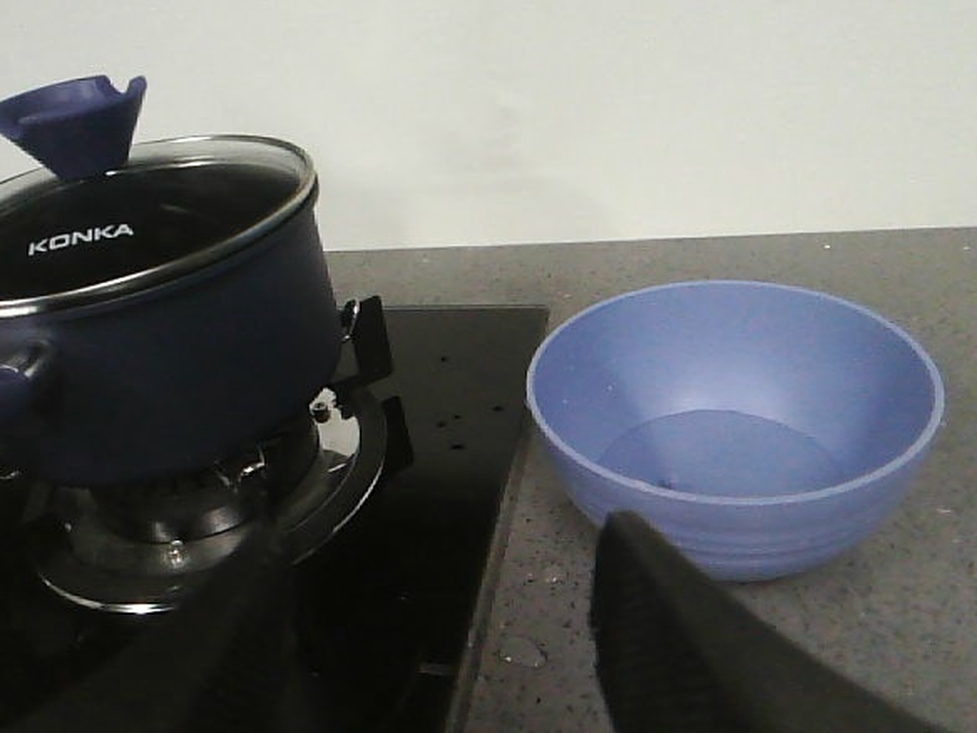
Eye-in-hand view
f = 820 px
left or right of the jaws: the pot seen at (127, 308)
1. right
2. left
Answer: 2. left
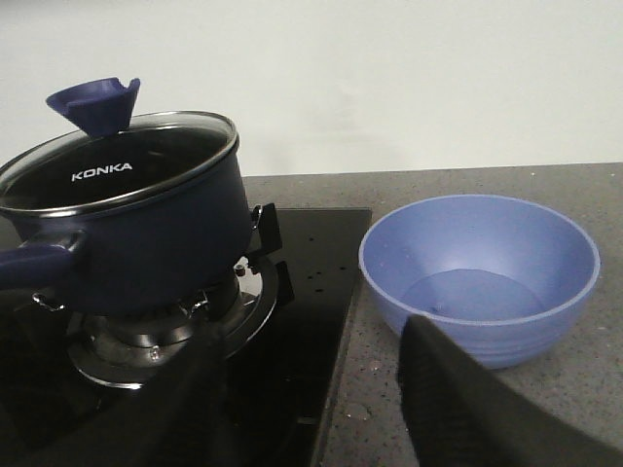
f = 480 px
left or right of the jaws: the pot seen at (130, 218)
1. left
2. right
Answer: 1. left
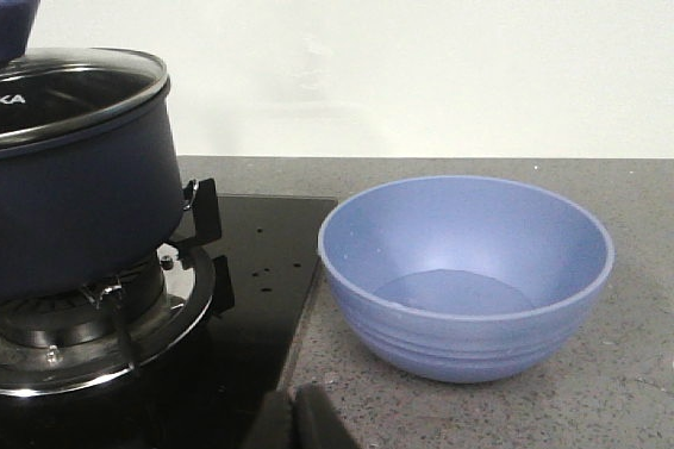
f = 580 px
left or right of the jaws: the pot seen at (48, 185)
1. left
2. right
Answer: 1. left
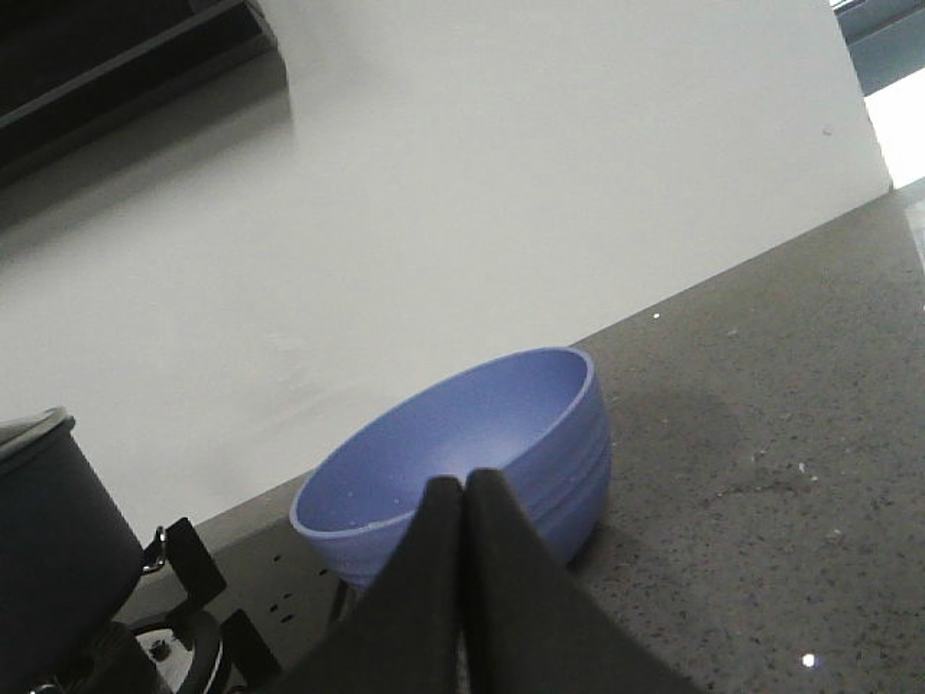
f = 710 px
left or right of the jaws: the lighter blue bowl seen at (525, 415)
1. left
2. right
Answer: 2. right
